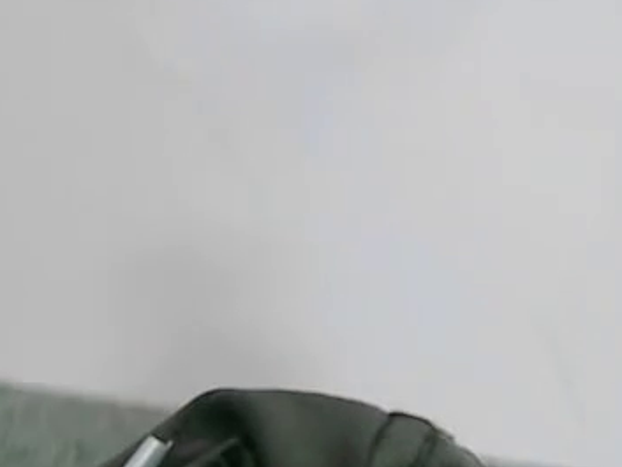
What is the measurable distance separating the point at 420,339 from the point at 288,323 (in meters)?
0.057

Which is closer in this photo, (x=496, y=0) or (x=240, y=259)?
(x=496, y=0)

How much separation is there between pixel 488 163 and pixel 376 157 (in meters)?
0.042

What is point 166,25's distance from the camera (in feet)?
0.984

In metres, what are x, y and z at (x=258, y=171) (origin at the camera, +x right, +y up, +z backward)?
(-0.020, 0.024, -0.316)

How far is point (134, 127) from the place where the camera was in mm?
318

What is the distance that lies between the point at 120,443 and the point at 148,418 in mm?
18

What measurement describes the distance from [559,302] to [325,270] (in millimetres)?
96

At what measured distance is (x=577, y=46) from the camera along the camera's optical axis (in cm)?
26.8

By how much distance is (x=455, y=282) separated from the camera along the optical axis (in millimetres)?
315

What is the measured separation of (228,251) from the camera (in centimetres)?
33.4

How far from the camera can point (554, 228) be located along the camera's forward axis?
0.961ft

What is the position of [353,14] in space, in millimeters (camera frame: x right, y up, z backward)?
(15, 75, -283)

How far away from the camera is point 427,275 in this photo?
31.7cm

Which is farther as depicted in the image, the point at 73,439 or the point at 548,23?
the point at 73,439

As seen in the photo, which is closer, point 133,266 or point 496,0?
point 496,0

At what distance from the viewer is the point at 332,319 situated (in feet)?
1.098

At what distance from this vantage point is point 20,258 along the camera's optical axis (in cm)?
35.2

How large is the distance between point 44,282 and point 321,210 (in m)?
0.127

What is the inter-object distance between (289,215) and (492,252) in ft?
0.268

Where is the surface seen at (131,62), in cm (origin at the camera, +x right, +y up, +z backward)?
(-6.5, 6.2, -30.8)
